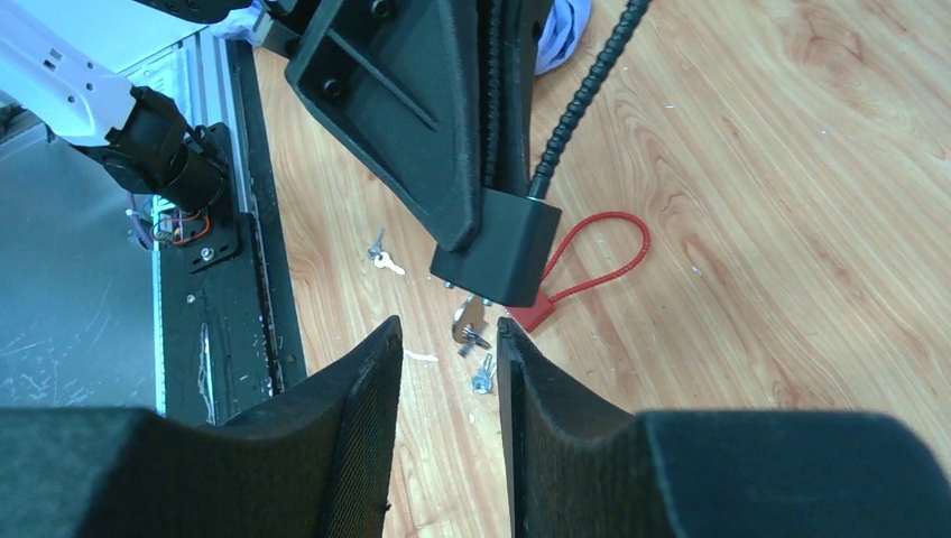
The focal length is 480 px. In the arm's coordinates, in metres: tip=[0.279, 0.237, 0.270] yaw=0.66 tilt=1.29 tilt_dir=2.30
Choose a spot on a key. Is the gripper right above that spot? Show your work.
Key: at (385, 262)
Going straight down, the gripper lands at: (542, 420)
Offset right in the image ~ -0.145 m
Offset up in the image ~ 0.151 m
Image right, in the arm's axes = (cos(yaw), sin(yaw)) = (cos(0.66), sin(0.66)) = (0.790, 0.613)
Image up, in the arm's axes = (-sin(yaw), cos(yaw)) = (-0.613, 0.790)
Move = offset right * image right + offset up * image up = -0.145 * (0.790, 0.613) + 0.151 * (-0.613, 0.790) = (-0.207, 0.030) m
Target = tip + move = (0.279, 0.237) + (-0.207, 0.030) = (0.072, 0.267) m
Distance to move = sqrt((-0.207)**2 + 0.030**2) = 0.209 m
Lined up (within 0.02 m)? 0.209 >= 0.02, so no
